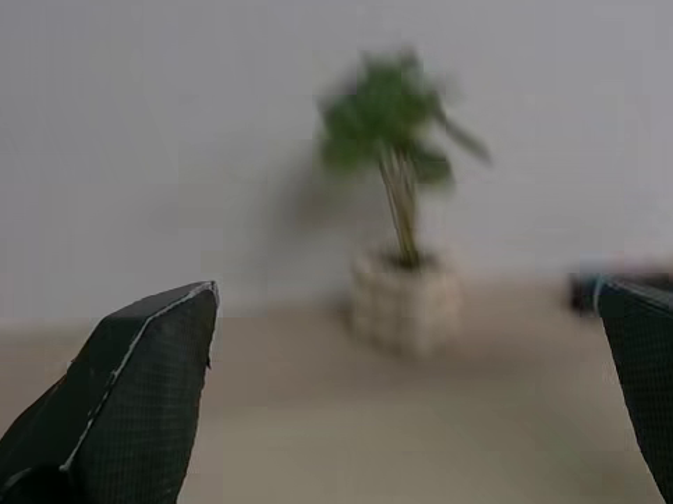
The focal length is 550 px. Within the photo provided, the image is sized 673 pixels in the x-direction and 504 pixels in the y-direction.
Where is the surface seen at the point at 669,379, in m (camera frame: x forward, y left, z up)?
(0.077, -0.048, -0.018)

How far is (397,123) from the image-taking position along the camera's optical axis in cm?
50.8

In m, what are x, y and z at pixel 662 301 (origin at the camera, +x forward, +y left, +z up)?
(0.083, -0.050, -0.008)

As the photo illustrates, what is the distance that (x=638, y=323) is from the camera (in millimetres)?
86

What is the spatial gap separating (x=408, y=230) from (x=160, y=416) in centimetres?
48.9

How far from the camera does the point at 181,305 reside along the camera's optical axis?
0.087 meters

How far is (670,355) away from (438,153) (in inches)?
18.50

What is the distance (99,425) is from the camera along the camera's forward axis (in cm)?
6.1

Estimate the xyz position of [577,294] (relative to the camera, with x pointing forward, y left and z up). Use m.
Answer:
(0.607, -0.270, -0.047)

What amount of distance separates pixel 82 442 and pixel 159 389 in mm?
18

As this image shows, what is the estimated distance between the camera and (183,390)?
86 mm

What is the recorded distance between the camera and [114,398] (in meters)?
0.064

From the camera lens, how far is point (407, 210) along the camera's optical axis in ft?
1.801

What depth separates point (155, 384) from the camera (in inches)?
2.94

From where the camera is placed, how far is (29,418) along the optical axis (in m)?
0.062

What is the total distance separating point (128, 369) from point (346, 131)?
45.1 cm

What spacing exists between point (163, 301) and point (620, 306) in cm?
7.6
